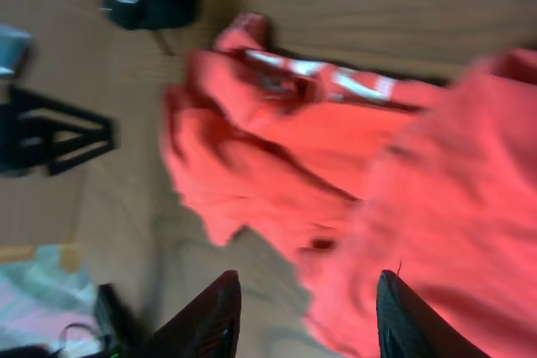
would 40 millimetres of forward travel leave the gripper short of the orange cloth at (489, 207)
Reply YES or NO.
YES
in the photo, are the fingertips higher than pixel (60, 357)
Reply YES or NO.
YES
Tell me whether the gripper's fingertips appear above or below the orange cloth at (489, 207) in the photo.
below
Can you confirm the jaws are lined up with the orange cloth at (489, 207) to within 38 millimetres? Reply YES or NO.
NO
